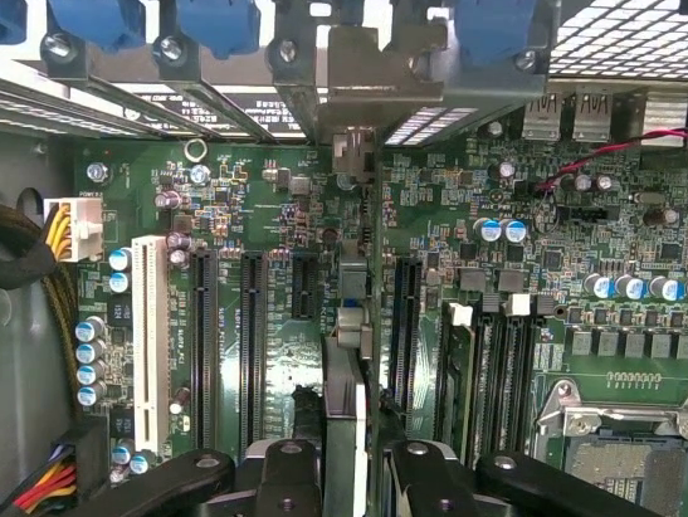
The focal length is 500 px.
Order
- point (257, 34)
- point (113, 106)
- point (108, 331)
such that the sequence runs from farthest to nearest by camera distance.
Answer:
point (108, 331) > point (113, 106) > point (257, 34)

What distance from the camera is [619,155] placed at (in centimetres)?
19.5

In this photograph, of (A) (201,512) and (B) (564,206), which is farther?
(B) (564,206)

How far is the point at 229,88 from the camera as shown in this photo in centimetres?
9.4

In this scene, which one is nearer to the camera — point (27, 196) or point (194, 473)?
point (194, 473)

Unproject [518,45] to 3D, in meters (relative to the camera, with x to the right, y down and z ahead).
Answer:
(0.027, -0.033, 0.078)

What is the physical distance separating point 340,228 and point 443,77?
0.115 meters

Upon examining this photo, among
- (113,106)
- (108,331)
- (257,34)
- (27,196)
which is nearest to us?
(257,34)

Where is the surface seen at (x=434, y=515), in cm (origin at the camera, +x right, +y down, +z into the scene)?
(1.5, 4.2, 8.2)

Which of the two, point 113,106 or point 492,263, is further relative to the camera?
point 492,263

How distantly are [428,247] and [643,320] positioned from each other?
0.302 ft

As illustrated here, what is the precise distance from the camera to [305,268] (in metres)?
0.197

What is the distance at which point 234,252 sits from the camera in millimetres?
199

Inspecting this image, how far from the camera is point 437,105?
9.4 cm

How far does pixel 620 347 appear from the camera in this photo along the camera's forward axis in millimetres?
204

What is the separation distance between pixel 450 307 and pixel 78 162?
0.158 m

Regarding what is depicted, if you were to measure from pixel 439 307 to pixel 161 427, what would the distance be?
12.3 cm

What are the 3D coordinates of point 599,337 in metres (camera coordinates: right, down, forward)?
(0.103, 0.032, 0.203)

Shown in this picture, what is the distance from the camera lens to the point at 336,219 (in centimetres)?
19.8

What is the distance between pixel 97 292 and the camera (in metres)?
0.200

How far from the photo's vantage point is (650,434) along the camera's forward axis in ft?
0.685

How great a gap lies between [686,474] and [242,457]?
0.612 feet

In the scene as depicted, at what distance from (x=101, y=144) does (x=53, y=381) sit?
9.9 centimetres
